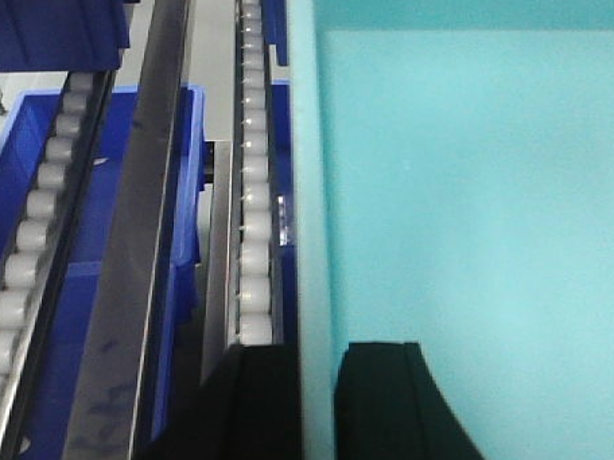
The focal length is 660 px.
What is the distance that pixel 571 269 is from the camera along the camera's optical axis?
0.671ft

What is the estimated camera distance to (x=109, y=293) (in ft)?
1.416

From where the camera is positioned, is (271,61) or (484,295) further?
(271,61)

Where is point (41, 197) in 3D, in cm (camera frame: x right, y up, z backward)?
(-21.7, 2.7, -55.0)

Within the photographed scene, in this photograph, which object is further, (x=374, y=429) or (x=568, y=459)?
(x=568, y=459)

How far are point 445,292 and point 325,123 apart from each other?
0.232 feet

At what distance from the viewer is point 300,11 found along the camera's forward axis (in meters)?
0.145

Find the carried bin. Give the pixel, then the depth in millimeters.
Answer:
[543,241], 207 millimeters

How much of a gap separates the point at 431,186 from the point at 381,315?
45 millimetres

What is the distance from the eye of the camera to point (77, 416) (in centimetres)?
37.0

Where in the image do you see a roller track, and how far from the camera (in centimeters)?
(253, 172), 59.8 centimeters

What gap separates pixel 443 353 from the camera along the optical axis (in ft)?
0.673

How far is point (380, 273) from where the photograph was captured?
214 mm

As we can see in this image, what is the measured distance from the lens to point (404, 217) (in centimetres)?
21.7

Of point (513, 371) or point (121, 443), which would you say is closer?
point (513, 371)

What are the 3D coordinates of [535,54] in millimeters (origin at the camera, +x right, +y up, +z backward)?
(79, 61, -229)

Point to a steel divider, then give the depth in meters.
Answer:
[146, 199], 0.492 meters

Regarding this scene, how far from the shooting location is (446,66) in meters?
0.232

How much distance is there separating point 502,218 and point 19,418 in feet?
1.077

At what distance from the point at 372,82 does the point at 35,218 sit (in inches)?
15.15
